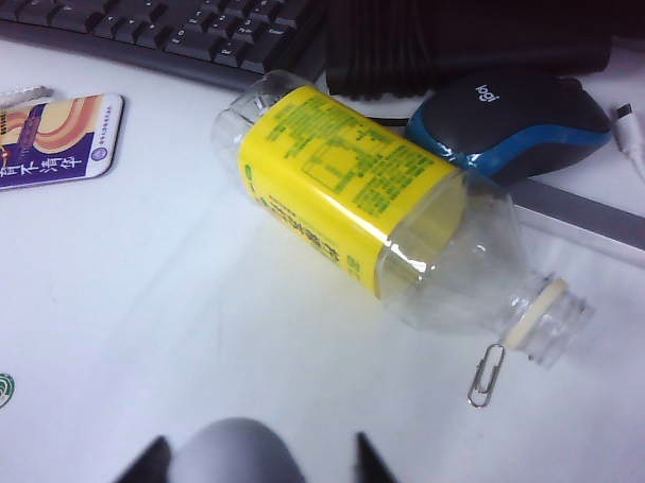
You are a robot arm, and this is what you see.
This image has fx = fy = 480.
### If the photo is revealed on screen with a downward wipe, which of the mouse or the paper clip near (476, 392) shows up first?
The mouse

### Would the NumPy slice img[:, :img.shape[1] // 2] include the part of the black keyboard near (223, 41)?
Yes

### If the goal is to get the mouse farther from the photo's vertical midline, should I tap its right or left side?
Left

